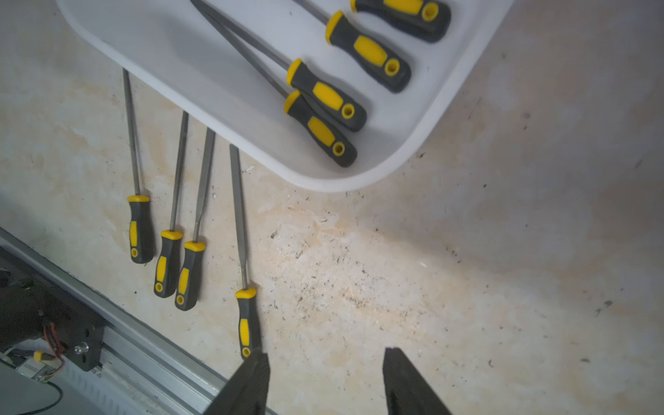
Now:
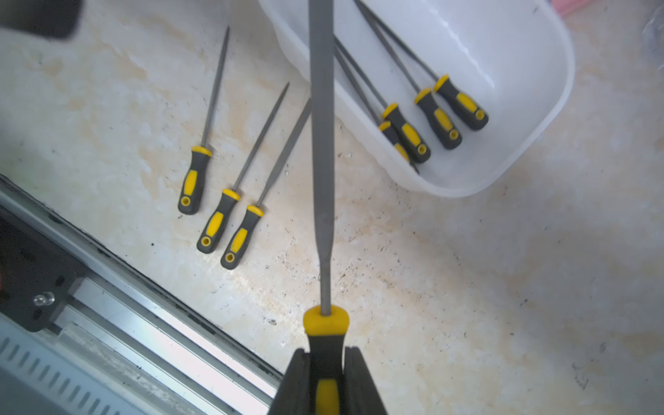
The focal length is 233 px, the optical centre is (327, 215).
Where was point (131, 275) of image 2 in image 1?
[130, 320]
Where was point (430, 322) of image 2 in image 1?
[429, 348]
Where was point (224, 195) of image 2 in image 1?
[163, 238]
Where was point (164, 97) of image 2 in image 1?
[103, 156]
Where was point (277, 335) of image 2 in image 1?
hidden
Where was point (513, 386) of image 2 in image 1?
out of view
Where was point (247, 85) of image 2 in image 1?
[155, 114]
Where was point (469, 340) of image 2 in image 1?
[499, 370]
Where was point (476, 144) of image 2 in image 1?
[440, 65]
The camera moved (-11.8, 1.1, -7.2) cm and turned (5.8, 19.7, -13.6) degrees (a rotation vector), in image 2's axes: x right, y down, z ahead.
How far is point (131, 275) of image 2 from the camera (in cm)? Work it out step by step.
Same point in image 1: (130, 320)
Lens distortion: small, but non-square pixels can throw off triangulation
Depth by eye: about 22.8 cm
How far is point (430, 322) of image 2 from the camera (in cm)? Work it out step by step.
Same point in image 1: (429, 348)
Lens distortion: small, but non-square pixels can throw off triangulation
Depth by eye: about 24.4 cm
